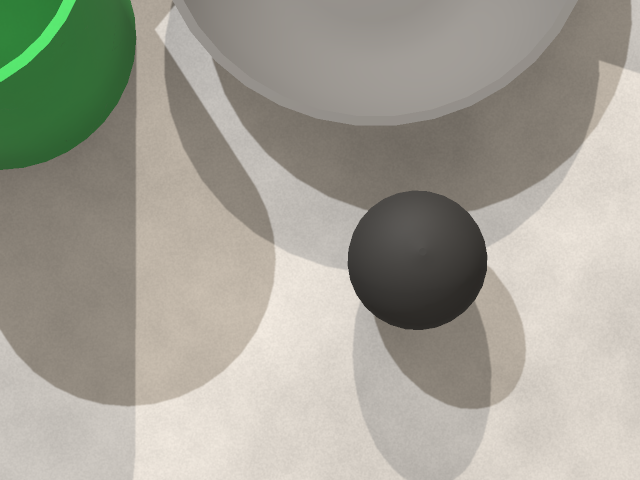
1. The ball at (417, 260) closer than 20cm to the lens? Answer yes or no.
No
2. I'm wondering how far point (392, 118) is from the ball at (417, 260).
4.7cm
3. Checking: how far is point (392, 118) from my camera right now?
40.9cm
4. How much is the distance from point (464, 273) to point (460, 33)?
8.7cm
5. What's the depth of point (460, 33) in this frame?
43.6cm
